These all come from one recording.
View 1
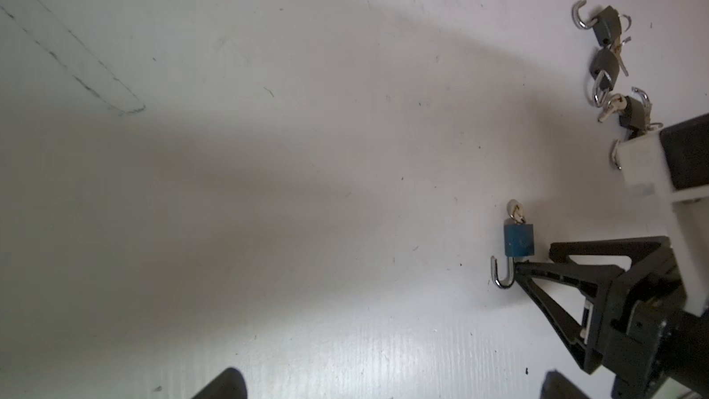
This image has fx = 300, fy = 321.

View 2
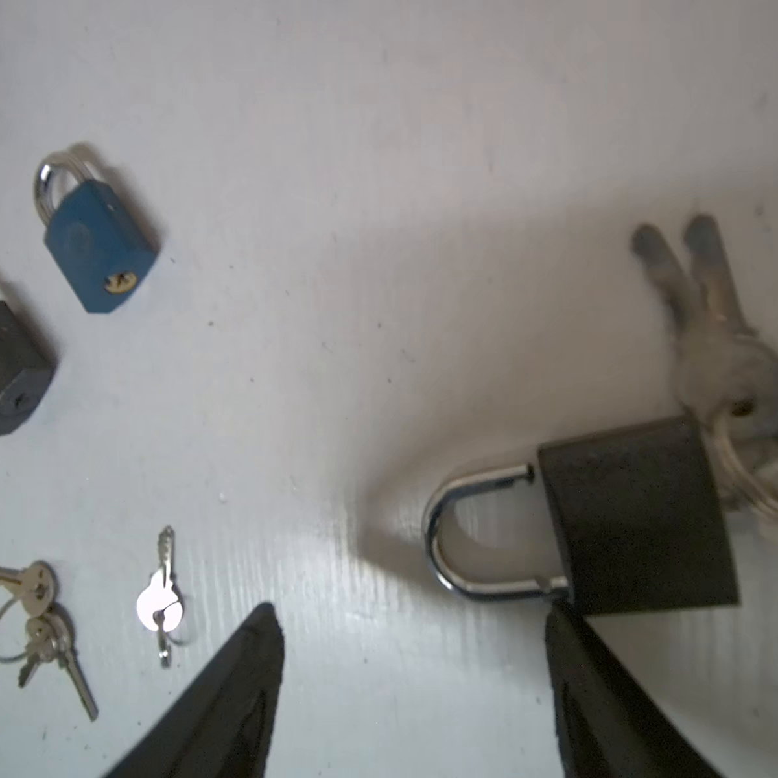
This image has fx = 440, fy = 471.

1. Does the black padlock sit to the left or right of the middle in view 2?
Right.
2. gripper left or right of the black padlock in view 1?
Left.
